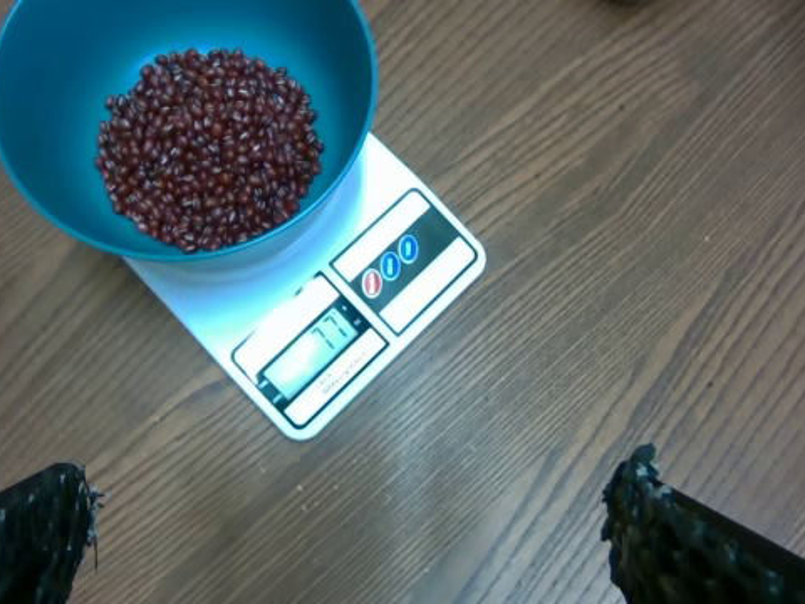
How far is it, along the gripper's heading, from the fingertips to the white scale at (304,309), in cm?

The forward offset of the white scale at (304,309) from the gripper's fingertips along the tool axis is 19.5 cm.

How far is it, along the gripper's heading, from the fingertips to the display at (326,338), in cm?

The forward offset of the display at (326,338) from the gripper's fingertips along the tool axis is 18.7 cm.

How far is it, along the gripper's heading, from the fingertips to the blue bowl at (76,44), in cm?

The forward offset of the blue bowl at (76,44) from the gripper's fingertips along the tool axis is 22.7 cm.

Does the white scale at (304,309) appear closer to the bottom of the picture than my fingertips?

No.

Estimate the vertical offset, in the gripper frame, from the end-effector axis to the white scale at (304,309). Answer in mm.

For the arm to point straight at the white scale at (304,309), its up/down shift in gripper coordinates is 62 mm down.

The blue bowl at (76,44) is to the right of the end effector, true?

No

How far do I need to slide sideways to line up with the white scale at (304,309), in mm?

To be in line with the white scale at (304,309), the fingertips should slide 28 mm to the left.

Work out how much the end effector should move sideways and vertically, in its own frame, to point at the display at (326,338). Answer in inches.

Aligning the claw with the display at (326,338) in the gripper's own frame takes 0.6 in to the left and 3.0 in down.

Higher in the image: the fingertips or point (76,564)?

The fingertips are higher in the image.

